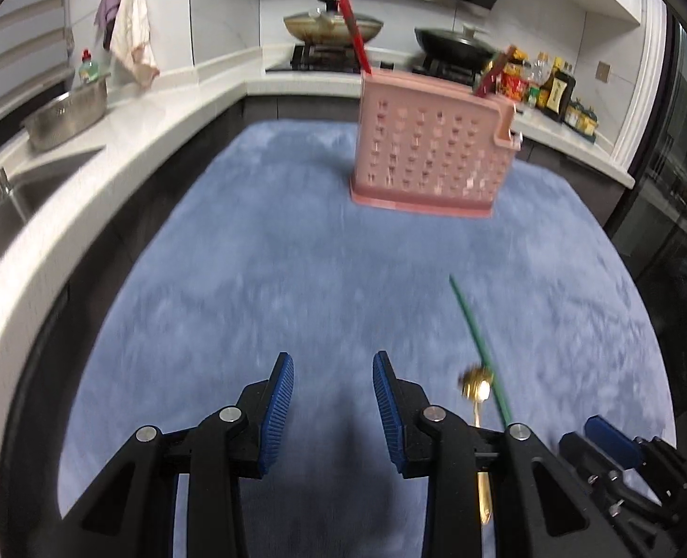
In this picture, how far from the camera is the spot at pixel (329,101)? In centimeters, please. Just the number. 61
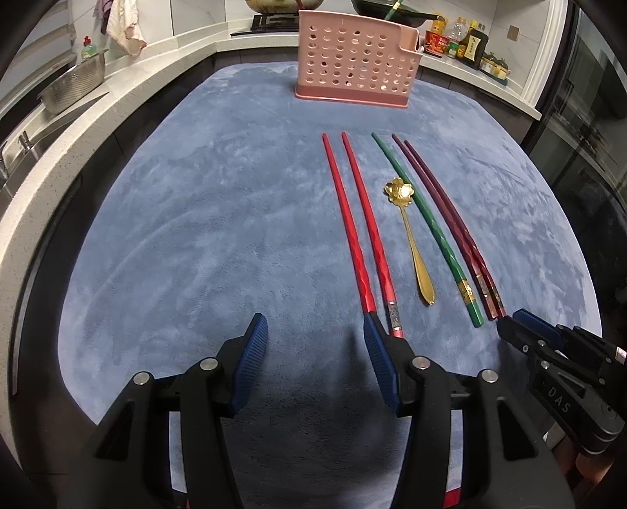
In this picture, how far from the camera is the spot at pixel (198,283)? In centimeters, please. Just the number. 16
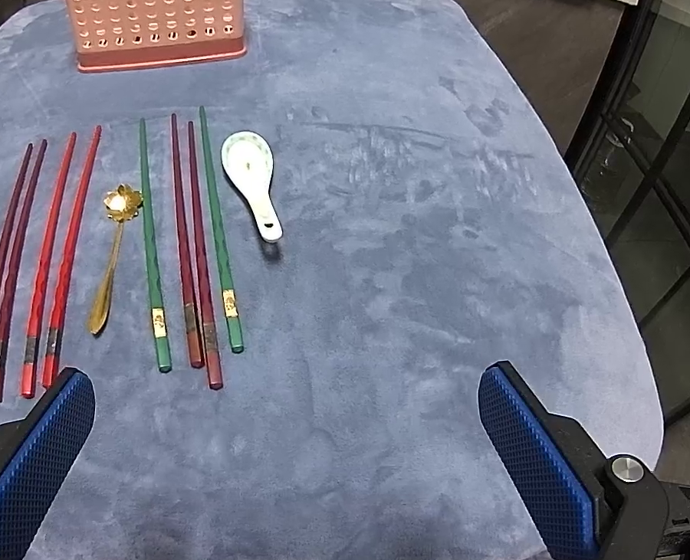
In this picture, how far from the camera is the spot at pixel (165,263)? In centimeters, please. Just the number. 29
